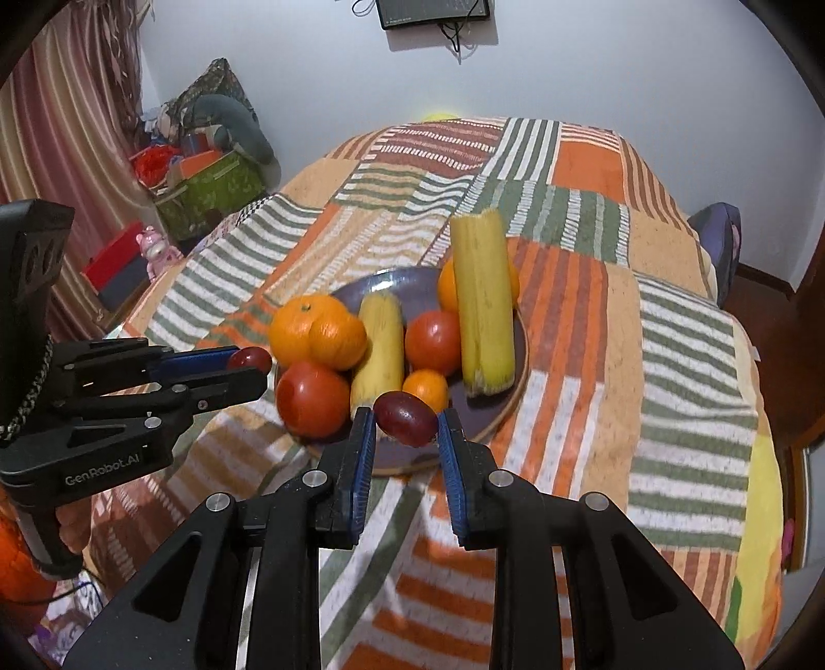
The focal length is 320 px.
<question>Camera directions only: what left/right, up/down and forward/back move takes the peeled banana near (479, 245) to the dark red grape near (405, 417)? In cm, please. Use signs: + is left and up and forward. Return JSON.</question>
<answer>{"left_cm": 4.2, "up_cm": -8.2, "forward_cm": -5.2}</answer>
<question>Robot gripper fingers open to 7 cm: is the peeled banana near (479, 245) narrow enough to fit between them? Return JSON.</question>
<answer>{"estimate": true}</answer>
